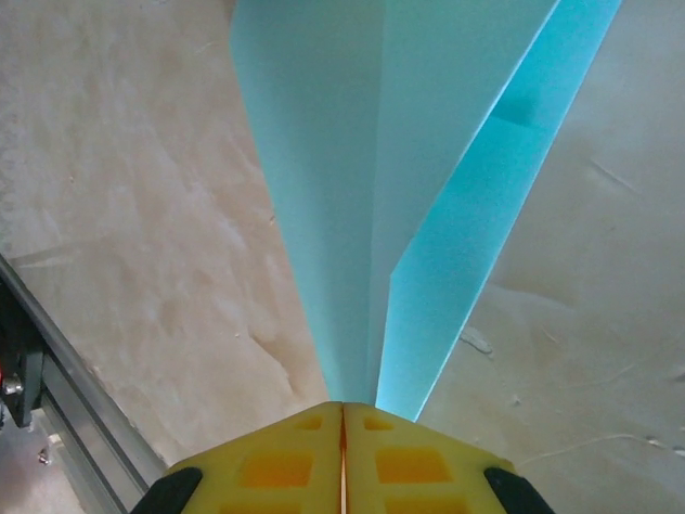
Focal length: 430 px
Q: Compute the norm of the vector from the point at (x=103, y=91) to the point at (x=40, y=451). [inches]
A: Approx. 8.9 inches
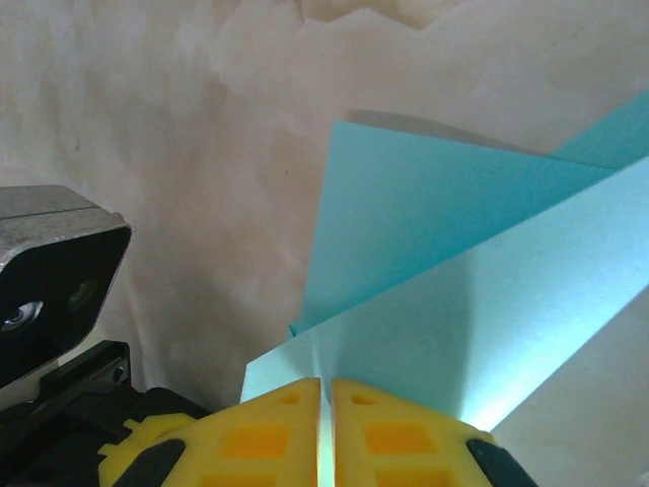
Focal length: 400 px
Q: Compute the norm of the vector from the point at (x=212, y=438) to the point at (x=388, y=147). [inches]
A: Approx. 2.8 inches
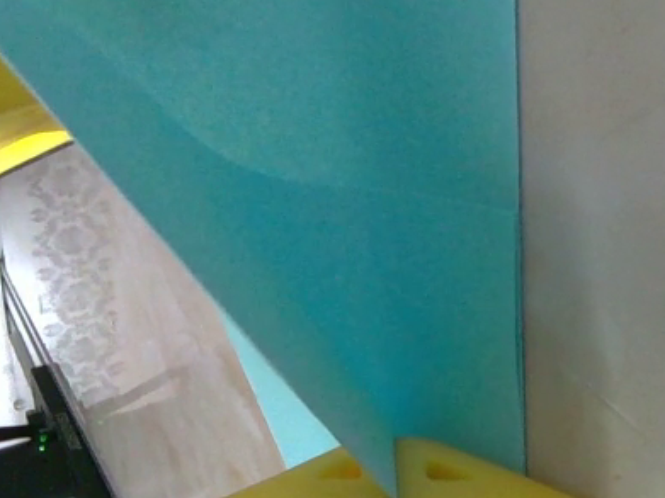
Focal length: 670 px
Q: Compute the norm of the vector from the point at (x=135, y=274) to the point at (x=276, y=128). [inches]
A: Approx. 6.4 inches
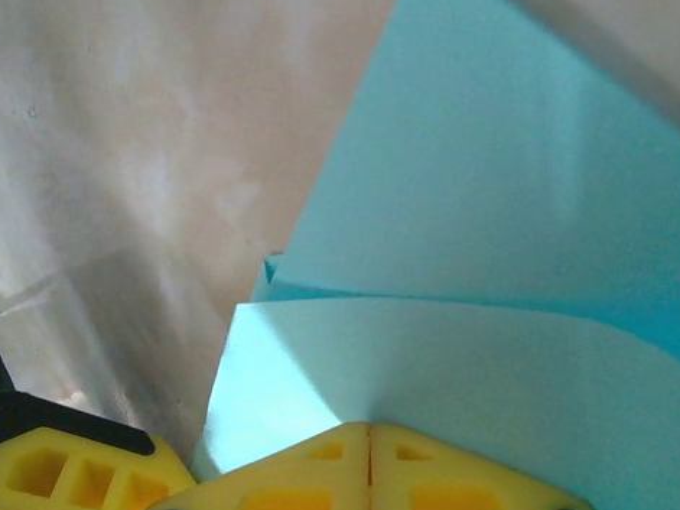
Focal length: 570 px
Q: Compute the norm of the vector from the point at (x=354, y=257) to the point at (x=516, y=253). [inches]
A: Approx. 1.1 inches
